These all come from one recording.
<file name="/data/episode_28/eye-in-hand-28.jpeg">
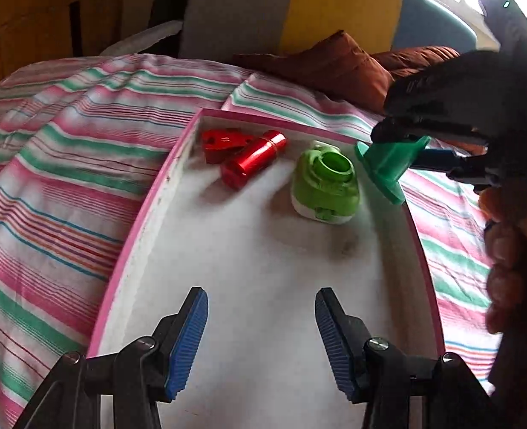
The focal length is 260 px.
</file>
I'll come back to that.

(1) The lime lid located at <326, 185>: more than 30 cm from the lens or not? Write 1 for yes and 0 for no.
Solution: 0
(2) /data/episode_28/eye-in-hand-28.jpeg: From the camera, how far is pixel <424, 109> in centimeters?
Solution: 10.7 cm
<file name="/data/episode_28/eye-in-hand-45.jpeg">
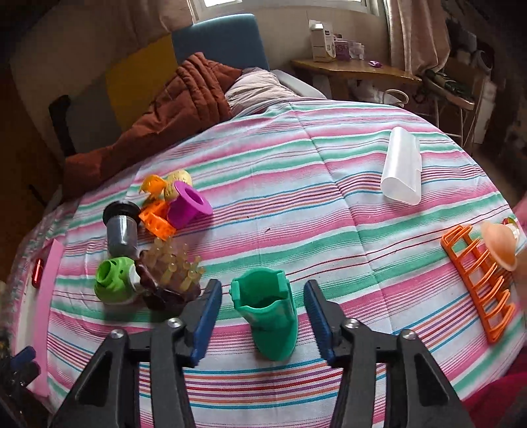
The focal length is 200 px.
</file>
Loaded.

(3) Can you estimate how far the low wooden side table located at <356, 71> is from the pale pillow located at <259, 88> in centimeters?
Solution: 44.3 cm
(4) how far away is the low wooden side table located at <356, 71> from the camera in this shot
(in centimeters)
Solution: 53.6 cm
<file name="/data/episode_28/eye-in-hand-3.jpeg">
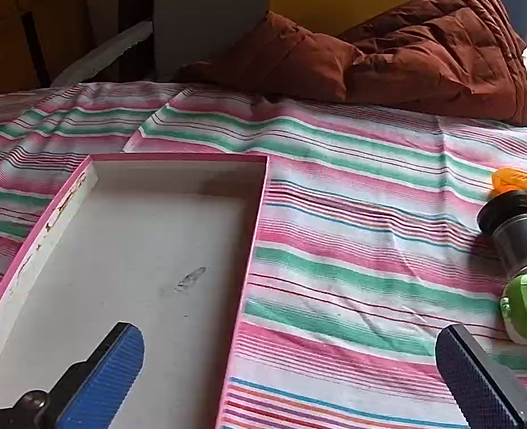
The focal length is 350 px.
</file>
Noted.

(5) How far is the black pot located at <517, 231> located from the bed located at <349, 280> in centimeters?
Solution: 14.3 cm
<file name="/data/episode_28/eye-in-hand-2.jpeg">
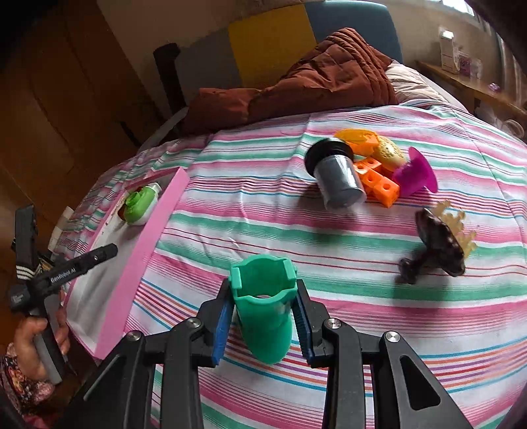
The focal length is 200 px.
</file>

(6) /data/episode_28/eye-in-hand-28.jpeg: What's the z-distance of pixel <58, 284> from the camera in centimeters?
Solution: 13.3 cm
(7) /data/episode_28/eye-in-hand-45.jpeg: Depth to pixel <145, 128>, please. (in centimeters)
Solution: 35.0 cm
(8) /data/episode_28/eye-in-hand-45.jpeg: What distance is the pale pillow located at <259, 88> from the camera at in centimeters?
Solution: 45.3 cm
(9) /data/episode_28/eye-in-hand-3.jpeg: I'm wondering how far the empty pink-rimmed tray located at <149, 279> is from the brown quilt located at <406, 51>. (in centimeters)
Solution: 41.3 cm
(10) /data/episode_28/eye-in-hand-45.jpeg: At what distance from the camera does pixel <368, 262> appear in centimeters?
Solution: 16.2 cm
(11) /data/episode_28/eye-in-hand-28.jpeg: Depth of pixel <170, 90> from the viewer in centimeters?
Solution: 31.5 cm
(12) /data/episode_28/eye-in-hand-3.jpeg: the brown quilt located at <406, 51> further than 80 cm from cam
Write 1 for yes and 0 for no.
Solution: 0
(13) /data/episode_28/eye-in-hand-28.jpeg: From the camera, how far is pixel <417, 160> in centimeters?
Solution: 18.2 cm
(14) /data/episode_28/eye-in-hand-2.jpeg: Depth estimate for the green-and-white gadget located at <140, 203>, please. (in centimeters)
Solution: 26.8 cm
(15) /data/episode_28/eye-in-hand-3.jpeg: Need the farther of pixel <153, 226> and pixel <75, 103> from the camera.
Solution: Pixel <75, 103>
